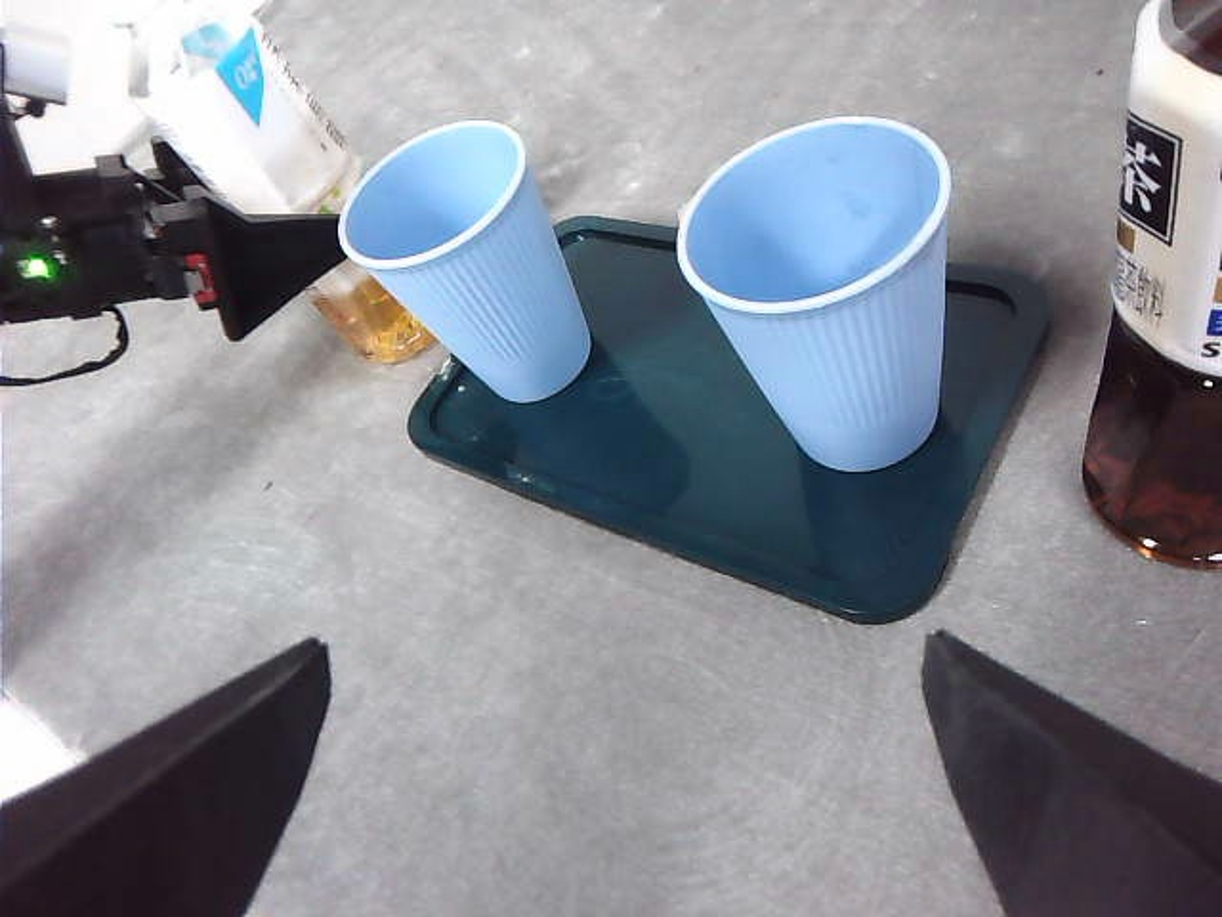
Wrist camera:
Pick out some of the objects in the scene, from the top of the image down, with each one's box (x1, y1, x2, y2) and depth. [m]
1. dark brown tea bottle: [1083, 0, 1222, 569], 0.238 m
2. light blue cup: [678, 117, 951, 472], 0.318 m
3. light blue cup: [338, 120, 590, 403], 0.391 m
4. dark green tray: [409, 218, 1048, 623], 0.373 m

